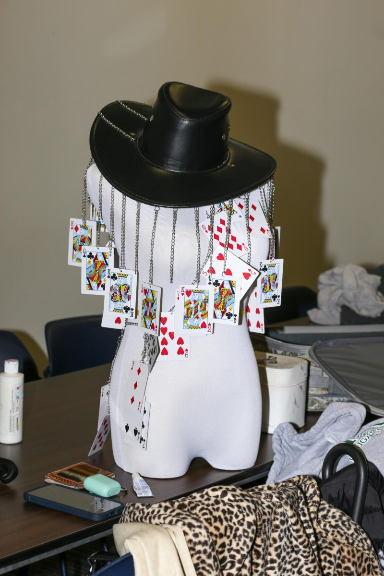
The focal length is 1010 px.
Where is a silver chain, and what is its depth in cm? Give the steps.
Pixel: (269, 211)
Opposite edges: (268, 181), (272, 259)
Size in pixels = √((272 - 268)² + (259 - 181)²) = 78 px
Physical size ≈ 14.5 cm
Depth = focal length × physical size / size in pixels = 1010 × 14.5 / 78 = 187.8 cm
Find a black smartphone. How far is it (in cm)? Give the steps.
Pixel: (74, 502)
Opposite edges: (25, 492), (121, 511)
Size in pixels = √((121 - 25)² + (511 - 492)²) = 98 px
Physical size ≈ 16.0 cm
Depth = focal length × physical size / size in pixels = 1010 × 16.0 / 98 = 164.9 cm
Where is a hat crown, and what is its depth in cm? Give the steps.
Pixel: (186, 129)
Opposite edges: (156, 166), (217, 93)
Size in pixels = √((217 - 156)² + (166 - 93)²) = 95 px
Physical size ≈ 16.3 cm
Depth = focal length × physical size / size in pixels = 1010 × 16.3 / 95 = 173.3 cm
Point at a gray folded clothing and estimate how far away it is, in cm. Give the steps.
Pixel: (312, 441)
Opposite edges: (266, 480), (363, 406)
Size in pixels = √((363 - 266)² + (480 - 406)²) = 122 px
Physical size ≈ 21.9 cm
Depth = focal length × physical size / size in pixels = 1010 × 21.9 / 122 = 181.3 cm
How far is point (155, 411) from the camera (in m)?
1.754
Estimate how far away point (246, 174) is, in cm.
176.7
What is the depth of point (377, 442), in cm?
165.1
